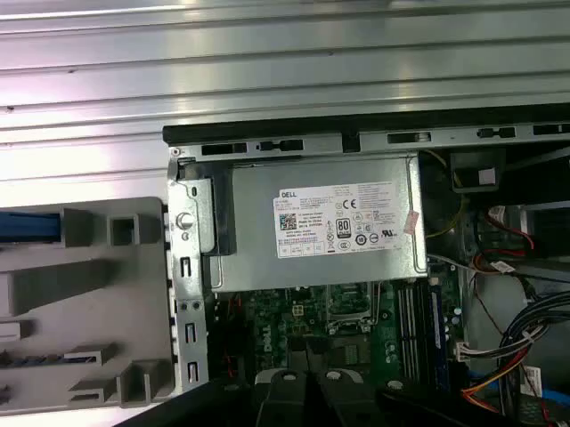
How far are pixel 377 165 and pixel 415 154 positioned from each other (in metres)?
0.026

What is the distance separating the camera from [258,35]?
0.388 m

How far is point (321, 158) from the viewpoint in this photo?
22.0 cm

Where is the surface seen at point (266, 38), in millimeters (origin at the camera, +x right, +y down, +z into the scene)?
(-18, -198, 388)

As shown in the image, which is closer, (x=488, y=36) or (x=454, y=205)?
(x=454, y=205)

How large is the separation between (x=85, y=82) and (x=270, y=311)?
31.7 cm

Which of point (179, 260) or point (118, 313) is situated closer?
point (179, 260)

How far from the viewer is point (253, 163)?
0.718 feet

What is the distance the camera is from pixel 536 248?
11.50 inches

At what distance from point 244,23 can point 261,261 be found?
297 millimetres

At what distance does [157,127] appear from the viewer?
0.381m

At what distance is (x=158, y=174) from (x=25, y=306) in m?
0.182

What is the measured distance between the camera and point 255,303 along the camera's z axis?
356 mm

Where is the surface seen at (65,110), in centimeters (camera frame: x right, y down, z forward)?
(-23.6, -11.6, 38.0)

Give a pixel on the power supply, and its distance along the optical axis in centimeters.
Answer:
[321, 223], 22.0 centimeters

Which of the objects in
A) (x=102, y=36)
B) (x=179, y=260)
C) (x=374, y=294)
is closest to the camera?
(x=179, y=260)

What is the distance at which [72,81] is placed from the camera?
1.253 ft

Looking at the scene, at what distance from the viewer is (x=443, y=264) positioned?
0.363m
